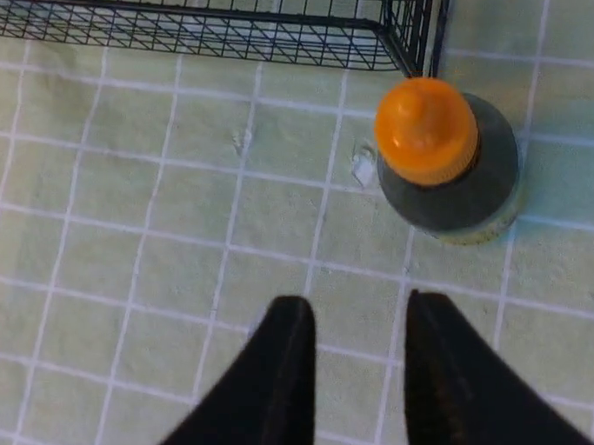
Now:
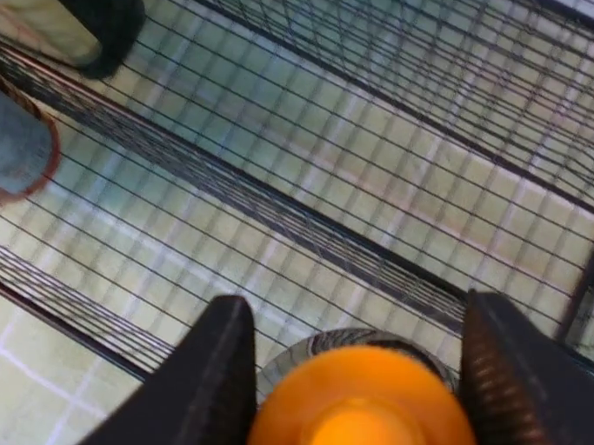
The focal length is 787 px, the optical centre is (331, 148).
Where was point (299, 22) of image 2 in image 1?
out of view
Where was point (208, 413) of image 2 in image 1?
on the gripper
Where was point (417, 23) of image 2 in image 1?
out of view
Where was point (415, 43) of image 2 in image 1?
out of view
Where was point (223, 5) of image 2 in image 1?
out of view
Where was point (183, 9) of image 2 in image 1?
out of view
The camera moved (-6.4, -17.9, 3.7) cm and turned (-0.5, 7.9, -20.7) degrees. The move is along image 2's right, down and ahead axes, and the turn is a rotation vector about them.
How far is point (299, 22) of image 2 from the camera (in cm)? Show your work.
Same point in image 1: out of view, so can't triangulate
Estimated depth ≈ 40.9 cm
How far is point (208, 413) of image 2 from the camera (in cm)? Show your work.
Same point in image 1: it moves with the camera, so can't triangulate
Estimated depth ≈ 8.4 cm
